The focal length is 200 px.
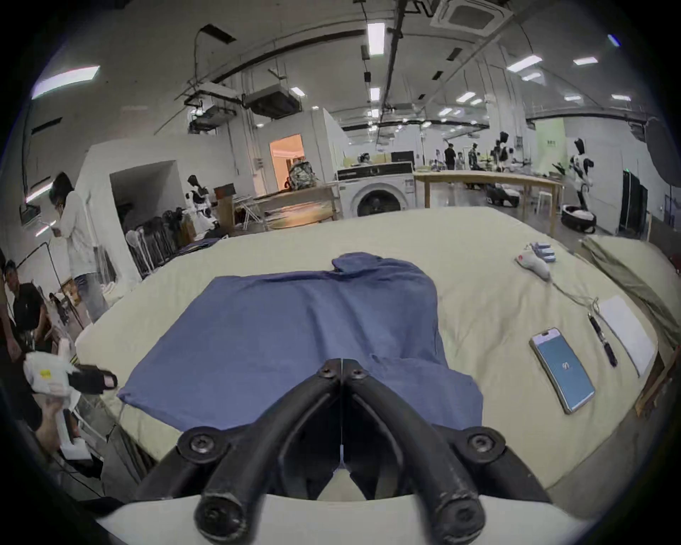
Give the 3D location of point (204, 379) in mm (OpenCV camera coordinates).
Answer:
(-244, 191, 276)

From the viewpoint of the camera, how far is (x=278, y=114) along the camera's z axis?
4766mm

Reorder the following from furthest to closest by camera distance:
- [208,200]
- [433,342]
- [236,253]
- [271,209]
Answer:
[208,200] > [271,209] > [236,253] > [433,342]

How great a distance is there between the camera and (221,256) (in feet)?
2.849

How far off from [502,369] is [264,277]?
0.583 m

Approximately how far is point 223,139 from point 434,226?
7.074m

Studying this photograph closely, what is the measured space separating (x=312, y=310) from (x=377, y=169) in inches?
51.85

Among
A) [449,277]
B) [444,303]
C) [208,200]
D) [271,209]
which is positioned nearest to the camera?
[444,303]

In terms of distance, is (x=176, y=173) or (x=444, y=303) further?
(x=176, y=173)

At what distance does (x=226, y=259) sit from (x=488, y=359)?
95.8cm

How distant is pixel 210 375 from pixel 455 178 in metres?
1.784

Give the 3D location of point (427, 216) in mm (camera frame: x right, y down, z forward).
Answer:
(416, -269, 887)

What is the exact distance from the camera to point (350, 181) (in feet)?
4.705

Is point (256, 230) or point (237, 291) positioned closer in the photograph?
point (237, 291)

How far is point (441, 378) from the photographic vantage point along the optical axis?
215 mm

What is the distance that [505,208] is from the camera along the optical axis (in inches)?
115.72

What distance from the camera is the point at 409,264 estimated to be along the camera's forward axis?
0.474 meters

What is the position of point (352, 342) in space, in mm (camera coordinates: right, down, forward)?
(20, 116, 319)

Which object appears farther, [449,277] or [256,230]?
[256,230]

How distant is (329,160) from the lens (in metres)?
5.647

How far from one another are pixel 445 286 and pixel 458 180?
1371 millimetres

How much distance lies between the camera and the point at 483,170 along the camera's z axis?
15.520 feet

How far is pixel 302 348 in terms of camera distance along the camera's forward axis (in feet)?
1.070
